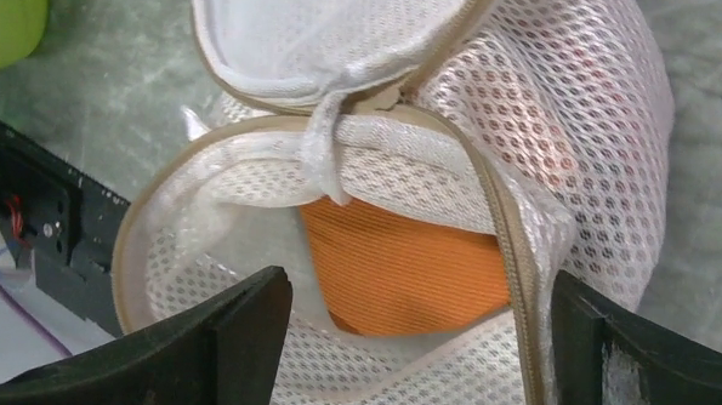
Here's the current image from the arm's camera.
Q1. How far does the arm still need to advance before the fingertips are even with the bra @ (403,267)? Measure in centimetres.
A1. 2.9 cm

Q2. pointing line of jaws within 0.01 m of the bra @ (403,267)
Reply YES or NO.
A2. NO

